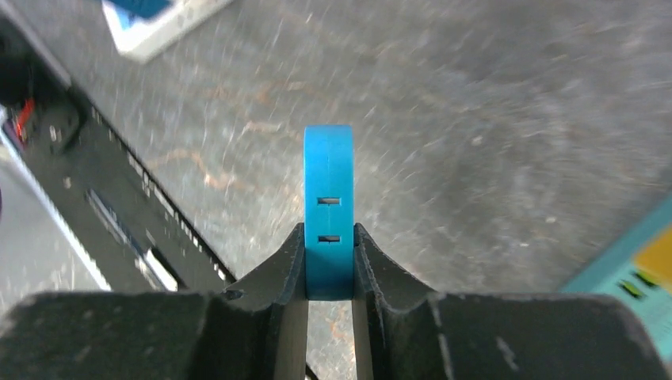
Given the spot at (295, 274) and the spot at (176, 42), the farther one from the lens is the spot at (176, 42).
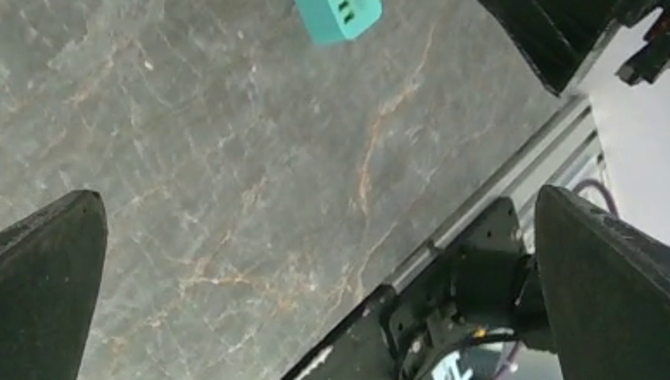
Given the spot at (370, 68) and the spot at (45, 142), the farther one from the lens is the spot at (370, 68).
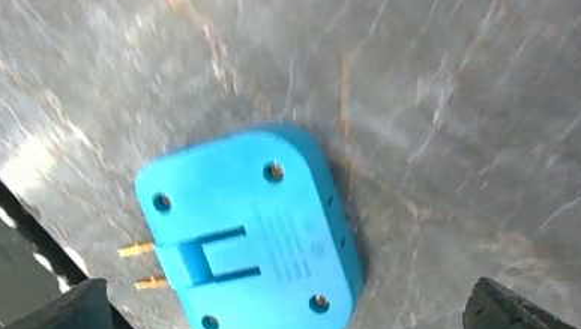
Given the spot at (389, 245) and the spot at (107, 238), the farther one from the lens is the spot at (107, 238).
